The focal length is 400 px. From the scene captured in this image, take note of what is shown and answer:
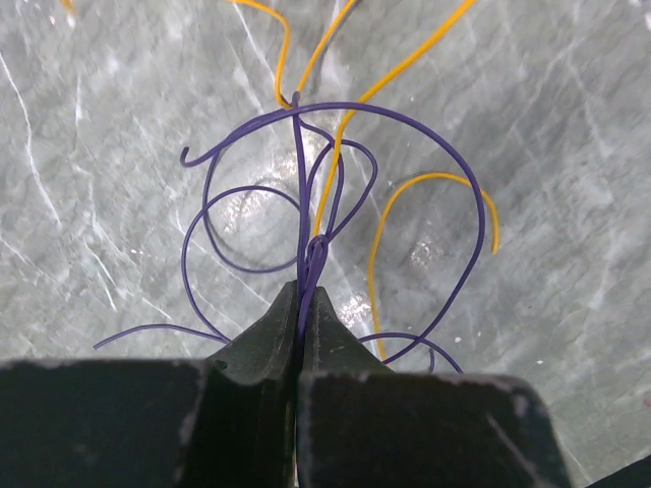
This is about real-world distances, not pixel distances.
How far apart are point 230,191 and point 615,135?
0.183m

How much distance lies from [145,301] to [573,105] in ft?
0.783

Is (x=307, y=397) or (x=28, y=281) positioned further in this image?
(x=28, y=281)

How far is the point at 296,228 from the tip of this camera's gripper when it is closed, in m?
0.063

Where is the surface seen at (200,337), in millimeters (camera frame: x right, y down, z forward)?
(-71, 52, 228)

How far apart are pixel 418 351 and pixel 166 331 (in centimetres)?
14.4

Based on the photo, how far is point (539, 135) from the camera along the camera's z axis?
18.1 centimetres

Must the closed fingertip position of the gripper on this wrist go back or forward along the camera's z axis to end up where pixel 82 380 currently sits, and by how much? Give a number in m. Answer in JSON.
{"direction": "back", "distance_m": 0.116}

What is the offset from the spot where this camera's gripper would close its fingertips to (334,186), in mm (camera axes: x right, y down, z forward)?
(11, -47, 49)

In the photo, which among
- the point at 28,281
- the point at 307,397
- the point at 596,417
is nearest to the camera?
the point at 307,397

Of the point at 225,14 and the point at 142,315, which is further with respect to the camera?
the point at 142,315

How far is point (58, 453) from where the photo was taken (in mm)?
30

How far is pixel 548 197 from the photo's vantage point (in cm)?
18.7

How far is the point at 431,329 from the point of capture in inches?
8.29

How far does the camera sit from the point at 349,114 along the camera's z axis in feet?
0.618

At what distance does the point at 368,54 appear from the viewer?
18.1 cm

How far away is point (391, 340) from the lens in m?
0.215

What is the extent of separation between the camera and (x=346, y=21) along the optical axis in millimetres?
179

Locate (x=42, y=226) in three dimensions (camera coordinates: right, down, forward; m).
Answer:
(-0.159, -0.012, 0.223)

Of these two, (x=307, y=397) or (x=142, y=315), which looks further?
(x=142, y=315)

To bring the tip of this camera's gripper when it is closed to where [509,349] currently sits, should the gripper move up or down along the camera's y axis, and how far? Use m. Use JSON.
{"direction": "down", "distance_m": 0.036}

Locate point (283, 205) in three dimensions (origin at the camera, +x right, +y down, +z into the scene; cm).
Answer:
(-2.1, -2.1, 20.3)

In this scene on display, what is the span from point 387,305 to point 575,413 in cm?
11.9

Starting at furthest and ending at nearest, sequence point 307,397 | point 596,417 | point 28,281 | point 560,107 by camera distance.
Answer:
point 28,281
point 596,417
point 560,107
point 307,397

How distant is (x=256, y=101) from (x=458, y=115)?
0.095 m

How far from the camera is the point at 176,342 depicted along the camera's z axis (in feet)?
0.758

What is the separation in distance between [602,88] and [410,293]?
0.126 m
